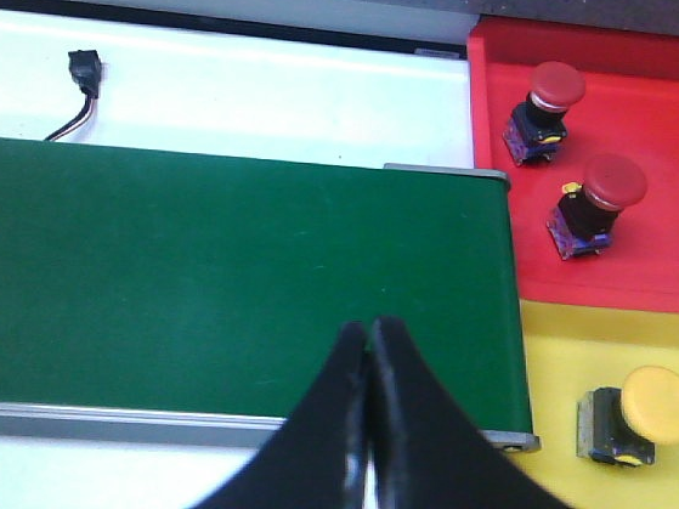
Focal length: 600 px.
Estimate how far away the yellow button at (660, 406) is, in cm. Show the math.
Real size ≈ 3.6 cm
Edges: (660, 367), (660, 444)
Size in the image = 444 − 367 = 77 px
Distance from the camera = focal length × real size / size in the image = 600 × 3.6 / 77 = 28.1 cm
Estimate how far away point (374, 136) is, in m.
0.461
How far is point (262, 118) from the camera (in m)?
0.460
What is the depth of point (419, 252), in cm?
33.3
